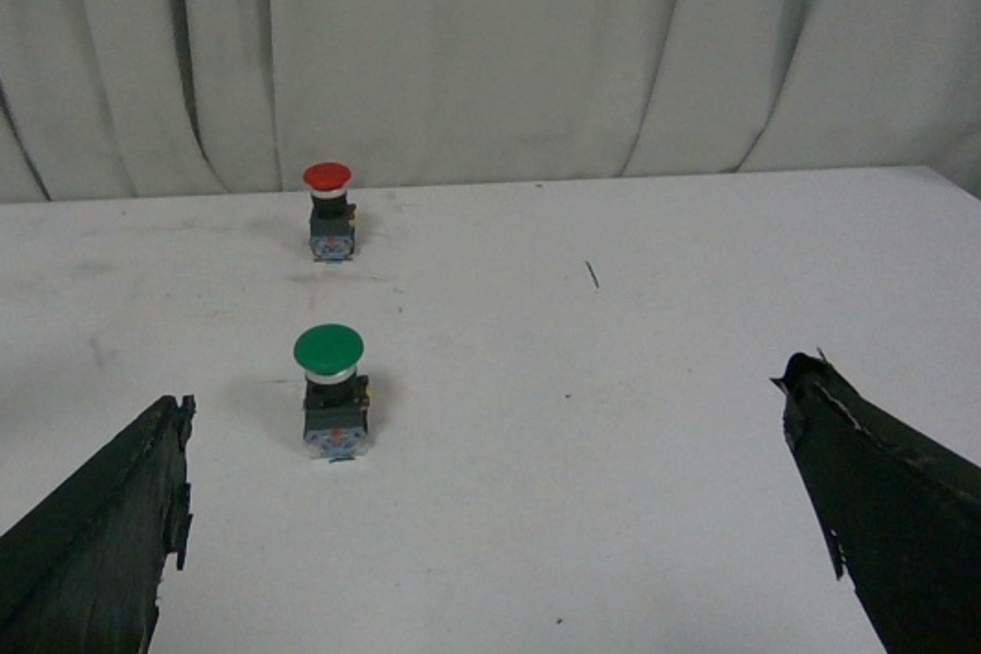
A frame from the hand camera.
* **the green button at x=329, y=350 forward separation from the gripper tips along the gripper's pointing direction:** 9 inches
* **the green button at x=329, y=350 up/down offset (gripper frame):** 7 inches down
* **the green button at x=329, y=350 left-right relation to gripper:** left
